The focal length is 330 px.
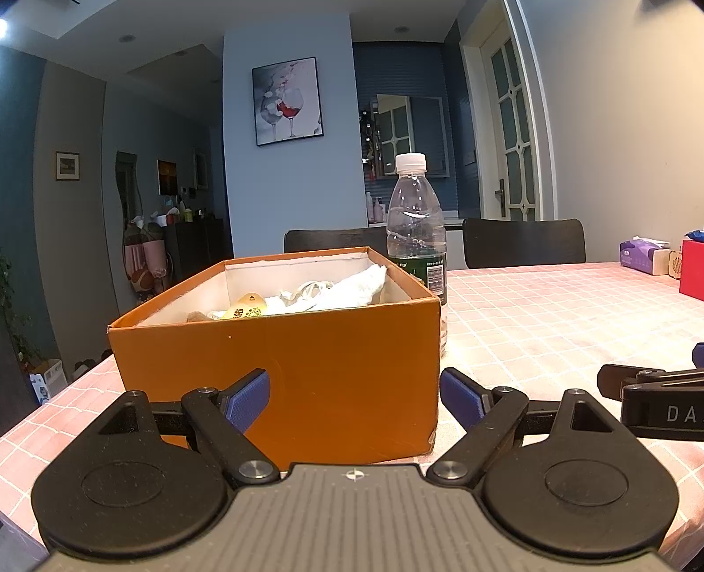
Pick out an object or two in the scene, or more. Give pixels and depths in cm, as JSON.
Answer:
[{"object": "open orange box", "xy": [282, 367], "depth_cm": 18.5}]

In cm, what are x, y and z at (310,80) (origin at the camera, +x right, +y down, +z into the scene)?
(-27.9, -137.6, 190.6)

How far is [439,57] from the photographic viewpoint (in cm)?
235.4

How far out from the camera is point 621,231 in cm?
85.7

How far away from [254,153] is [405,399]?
218.9 centimetres

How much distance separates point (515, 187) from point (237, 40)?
2.199 m

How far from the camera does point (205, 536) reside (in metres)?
0.040

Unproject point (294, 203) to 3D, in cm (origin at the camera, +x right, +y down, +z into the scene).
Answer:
(-37.5, -54.4, 211.5)

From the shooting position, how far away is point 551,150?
3.973 feet

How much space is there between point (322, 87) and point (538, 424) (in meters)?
2.312

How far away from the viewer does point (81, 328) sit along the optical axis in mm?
1824

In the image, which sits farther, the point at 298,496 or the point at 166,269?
the point at 166,269

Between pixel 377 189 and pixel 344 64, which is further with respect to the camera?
pixel 377 189

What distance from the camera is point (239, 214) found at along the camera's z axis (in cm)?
214.5

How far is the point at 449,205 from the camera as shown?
2.684 meters

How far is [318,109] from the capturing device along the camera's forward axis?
1956 millimetres

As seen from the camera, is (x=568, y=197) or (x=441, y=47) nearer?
(x=568, y=197)

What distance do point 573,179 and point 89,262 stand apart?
3099 mm
